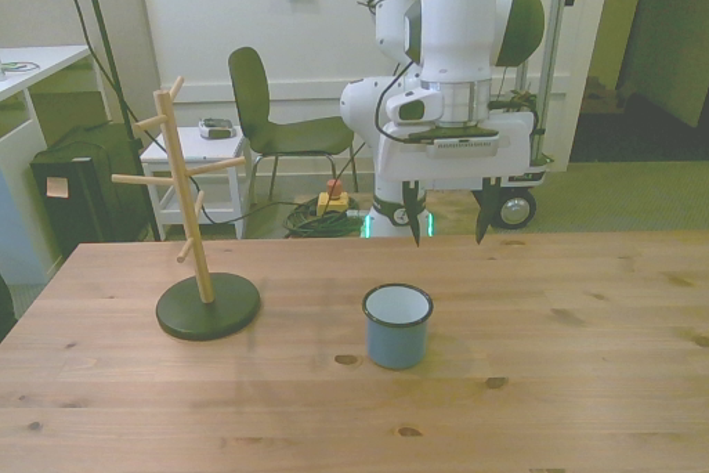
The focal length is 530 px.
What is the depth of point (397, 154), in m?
0.696
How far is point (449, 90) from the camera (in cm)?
63.6
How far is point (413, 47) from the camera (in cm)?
67.9
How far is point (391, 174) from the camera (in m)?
0.709
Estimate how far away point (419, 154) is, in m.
0.695
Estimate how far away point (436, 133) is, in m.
0.682
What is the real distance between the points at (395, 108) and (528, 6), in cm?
21.4
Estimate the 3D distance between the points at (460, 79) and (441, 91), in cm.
2.6
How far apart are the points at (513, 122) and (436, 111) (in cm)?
10.5
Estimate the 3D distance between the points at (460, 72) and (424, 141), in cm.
9.6
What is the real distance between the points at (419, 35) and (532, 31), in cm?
14.7
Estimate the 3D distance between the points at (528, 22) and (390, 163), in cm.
24.4
